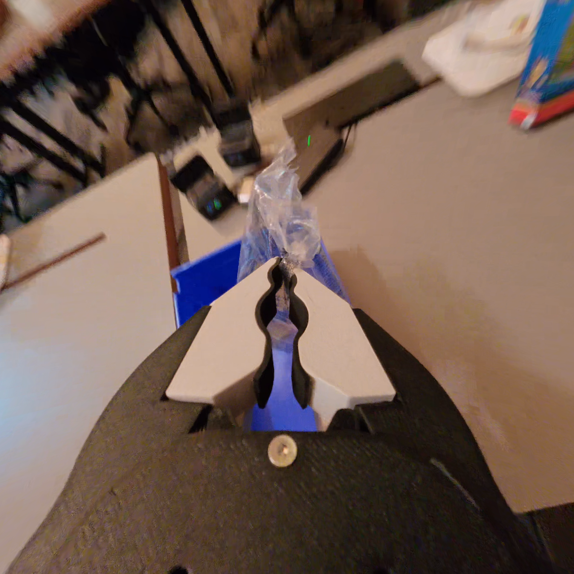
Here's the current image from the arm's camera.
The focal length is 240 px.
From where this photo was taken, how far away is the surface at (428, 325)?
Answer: ~0.322 m
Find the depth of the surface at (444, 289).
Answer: ~0.329 m
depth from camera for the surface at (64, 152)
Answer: ~2.218 m
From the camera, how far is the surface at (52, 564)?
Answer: ~0.038 m
